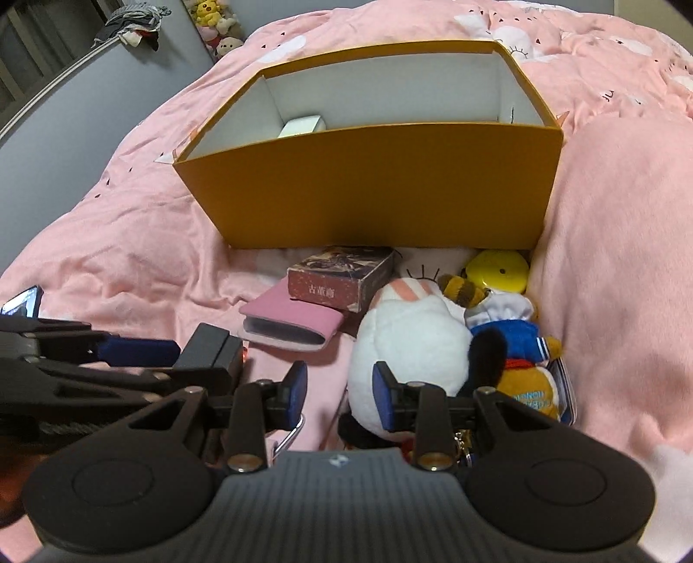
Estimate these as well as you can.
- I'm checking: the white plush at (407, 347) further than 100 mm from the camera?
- Yes.
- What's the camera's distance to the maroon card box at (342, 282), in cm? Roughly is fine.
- Around 22 cm.
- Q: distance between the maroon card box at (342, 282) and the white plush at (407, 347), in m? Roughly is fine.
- Around 0.07 m.
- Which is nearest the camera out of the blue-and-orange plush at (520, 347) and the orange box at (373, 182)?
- The blue-and-orange plush.
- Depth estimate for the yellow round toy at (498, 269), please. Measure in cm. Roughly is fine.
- Around 24 cm.
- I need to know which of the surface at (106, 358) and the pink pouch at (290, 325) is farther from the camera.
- The pink pouch at (290, 325).
